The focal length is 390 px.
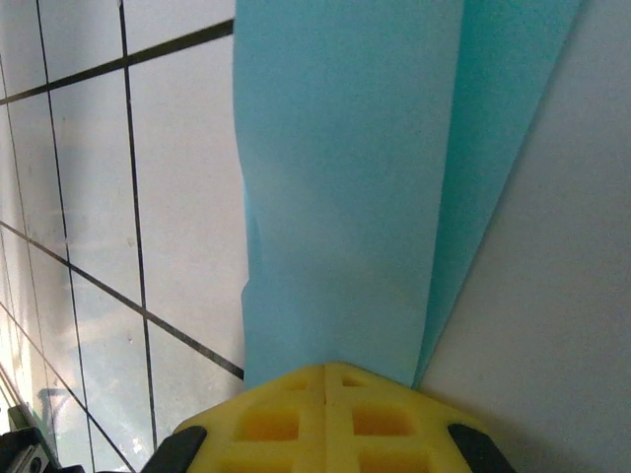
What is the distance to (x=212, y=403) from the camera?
13.8 cm

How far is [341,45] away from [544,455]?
83mm

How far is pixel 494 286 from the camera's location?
0.066m

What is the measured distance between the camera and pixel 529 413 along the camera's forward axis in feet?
0.213

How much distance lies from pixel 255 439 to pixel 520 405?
0.155 ft

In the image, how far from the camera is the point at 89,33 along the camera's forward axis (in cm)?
16.2

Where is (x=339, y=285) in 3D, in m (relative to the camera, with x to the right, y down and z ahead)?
(0.006, 0.010, 0.088)

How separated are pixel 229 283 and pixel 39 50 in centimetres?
19.1

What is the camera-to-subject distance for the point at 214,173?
0.380ft

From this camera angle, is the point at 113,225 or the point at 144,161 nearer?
the point at 144,161

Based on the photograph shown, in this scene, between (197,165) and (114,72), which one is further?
(114,72)

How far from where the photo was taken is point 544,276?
0.198ft

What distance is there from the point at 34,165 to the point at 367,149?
0.260 m

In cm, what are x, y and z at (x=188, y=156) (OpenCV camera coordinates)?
(-4.0, -2.7, 12.4)

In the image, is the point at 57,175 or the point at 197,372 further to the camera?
the point at 57,175

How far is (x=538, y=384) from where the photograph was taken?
63 millimetres

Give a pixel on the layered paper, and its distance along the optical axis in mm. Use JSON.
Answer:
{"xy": [345, 177], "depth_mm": 83}

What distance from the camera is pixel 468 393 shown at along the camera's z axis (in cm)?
7.2
